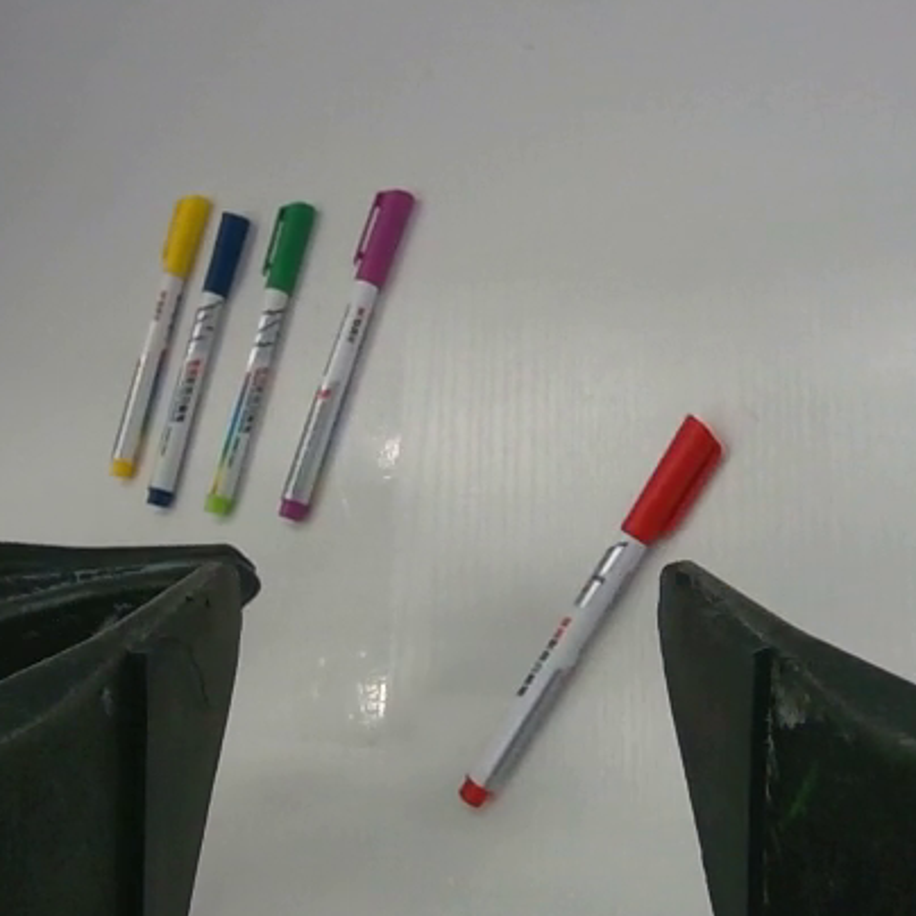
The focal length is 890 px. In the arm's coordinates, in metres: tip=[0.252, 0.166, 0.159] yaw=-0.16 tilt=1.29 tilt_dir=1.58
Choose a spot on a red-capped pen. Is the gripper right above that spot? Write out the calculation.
Red-capped pen: pixel (694, 452)
Where the gripper would land: (703, 679)
Offset right in the picture ≈ 0.008 m
Offset up in the picture ≈ 0.066 m
Picture right, in the arm's axes = (cos(yaw), sin(yaw)) = (cos(-0.16), sin(-0.16)) = (0.987, -0.159)
Picture up, in the arm's axes = (-sin(yaw), cos(yaw)) = (0.159, 0.987)
Move = offset right * picture right + offset up * picture up = 0.008 * (0.987, -0.159) + 0.066 * (0.159, 0.987) = (0.018, 0.064) m
New position = tip + move = (0.252, 0.166) + (0.018, 0.064) = (0.270, 0.230) m
Length of the move = sqrt(0.018^2 + 0.064^2) = 0.066 m
Lined up (within 0.02 m)? 0.066 >= 0.02, so no
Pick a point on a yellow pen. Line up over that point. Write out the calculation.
Yellow pen: pixel (191, 216)
Where the gripper would land: (703, 679)
Offset right in the picture ≈ -0.217 m
Offset up in the picture ≈ 0.233 m
Picture right, in the arm's axes = (cos(yaw), sin(yaw)) = (cos(-0.16), sin(-0.16)) = (0.987, -0.159)
Picture up, in the arm's axes = (-sin(yaw), cos(yaw)) = (0.159, 0.987)
Move = offset right * picture right + offset up * picture up = -0.217 * (0.987, -0.159) + 0.233 * (0.159, 0.987) = (-0.177, 0.264) m
New position = tip + move = (0.252, 0.166) + (-0.177, 0.264) = (0.075, 0.430) m
Length of the move = sqrt((-0.177)^2 + 0.264^2) = 0.318 m
Lined up to begin with (within 0.02 m)? 0.318 >= 0.02, so no
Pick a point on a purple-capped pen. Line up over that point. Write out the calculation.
Purple-capped pen: pixel (391, 209)
Where the gripper would land: (703, 679)
Offset right in the picture ≈ -0.102 m
Offset up in the picture ≈ 0.194 m
Picture right, in the arm's axes = (cos(yaw), sin(yaw)) = (cos(-0.16), sin(-0.16)) = (0.987, -0.159)
Picture up, in the arm's axes = (-sin(yaw), cos(yaw)) = (0.159, 0.987)
Move = offset right * picture right + offset up * picture up = -0.102 * (0.987, -0.159) + 0.194 * (0.159, 0.987) = (-0.070, 0.208) m
New position = tip + move = (0.252, 0.166) + (-0.070, 0.208) = (0.182, 0.374) m
Length of the move = sqrt((-0.070)^2 + 0.208^2) = 0.219 m
Lined up to begin with (within 0.02 m)? 0.219 >= 0.02, so no
